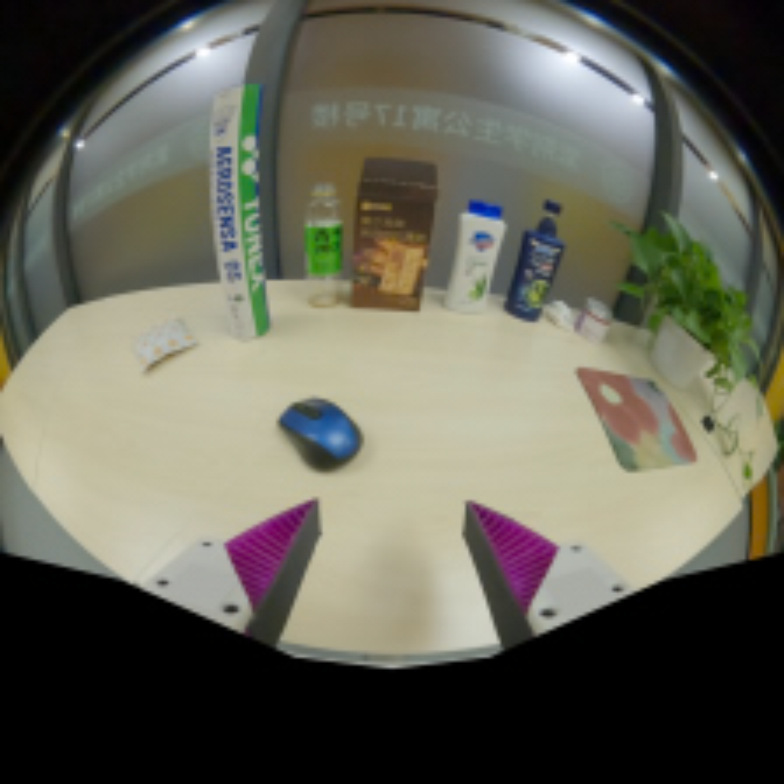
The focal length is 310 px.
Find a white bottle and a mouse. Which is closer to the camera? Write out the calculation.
White bottle: at (481, 236), depth ≈ 42.8 cm
Mouse: at (323, 435), depth ≈ 27.0 cm
Depths: 27.0 < 42.8
Closer to the camera: mouse
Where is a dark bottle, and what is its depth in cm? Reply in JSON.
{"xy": [540, 253], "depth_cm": 44.4}
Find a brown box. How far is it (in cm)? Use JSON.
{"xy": [397, 204], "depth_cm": 38.5}
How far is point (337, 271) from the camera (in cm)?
47.2
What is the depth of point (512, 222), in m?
0.572
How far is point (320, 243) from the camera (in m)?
0.425
